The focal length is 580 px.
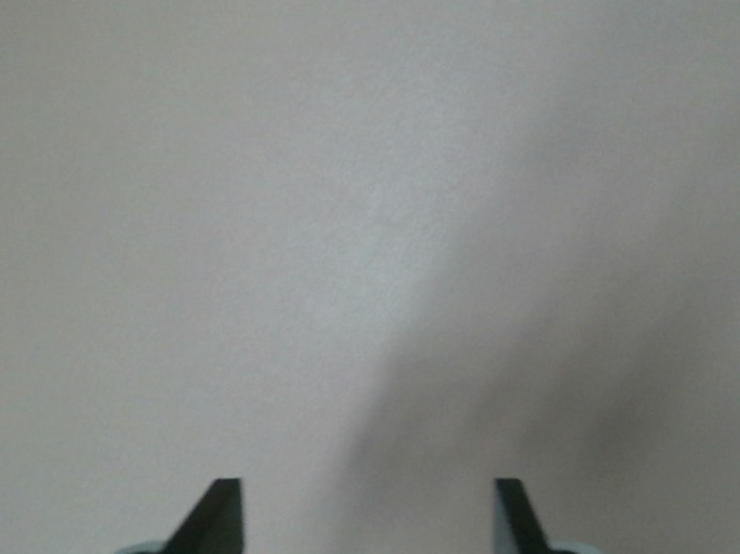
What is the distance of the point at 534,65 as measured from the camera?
0.841 ft

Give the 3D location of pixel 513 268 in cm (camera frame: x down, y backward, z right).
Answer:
(-0.4, -25.9, 6.6)

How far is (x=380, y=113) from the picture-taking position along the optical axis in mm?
267

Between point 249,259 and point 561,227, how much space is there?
14.5cm

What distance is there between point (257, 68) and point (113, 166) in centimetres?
8.4

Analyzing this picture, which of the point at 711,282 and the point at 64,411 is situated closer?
the point at 711,282

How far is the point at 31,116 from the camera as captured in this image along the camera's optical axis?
289 millimetres

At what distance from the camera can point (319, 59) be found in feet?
0.886

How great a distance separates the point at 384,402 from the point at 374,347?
1.03 inches

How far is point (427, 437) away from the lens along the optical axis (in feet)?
0.869

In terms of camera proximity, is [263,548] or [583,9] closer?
[583,9]

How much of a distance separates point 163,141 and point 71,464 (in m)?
0.165

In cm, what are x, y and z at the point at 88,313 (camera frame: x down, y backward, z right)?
(1.8, -28.7, -13.7)

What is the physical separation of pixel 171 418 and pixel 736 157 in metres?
0.287

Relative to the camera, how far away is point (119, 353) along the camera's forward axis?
0.934 ft

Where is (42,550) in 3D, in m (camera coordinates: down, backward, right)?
(0.136, -0.291, -0.162)

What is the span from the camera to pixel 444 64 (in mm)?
262

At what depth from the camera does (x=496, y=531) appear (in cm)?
14.7

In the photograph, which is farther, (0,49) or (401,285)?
(0,49)

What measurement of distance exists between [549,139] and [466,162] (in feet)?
0.127

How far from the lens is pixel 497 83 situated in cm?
25.9
